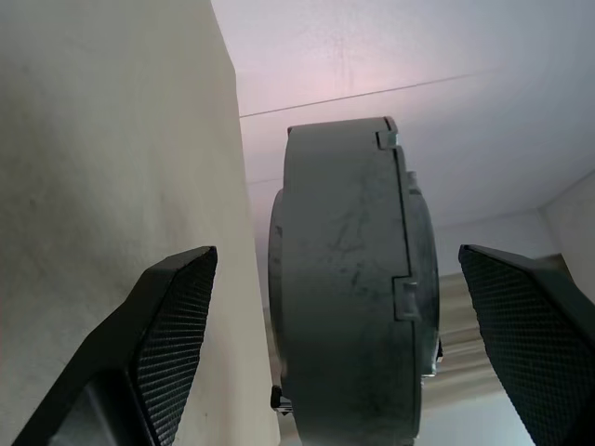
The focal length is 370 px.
<question>Given 50 millimetres, is the housing at (349, 280) nearer the camera than that? True or false?</question>
<answer>False</answer>
<question>How far away from the viewer does the spot at (352, 399) sit? Tell me briefly.</question>
<answer>Roughly 86 millimetres from the viewpoint.</answer>
<question>I'm trying to figure out if the spot at (10, 118) or the spot at (324, 73) is closer to the camera. Which? Tell me briefly.</question>
<answer>the spot at (10, 118)</answer>
<question>Please tell me whether the spot at (457, 46) or the spot at (347, 201) is farther from the camera. Answer in a sentence.</question>
<answer>The spot at (457, 46) is farther.</answer>
<question>please estimate depth for the spot at (327, 341)
Tell me briefly.</question>
<answer>Roughly 83 millimetres from the viewpoint.</answer>
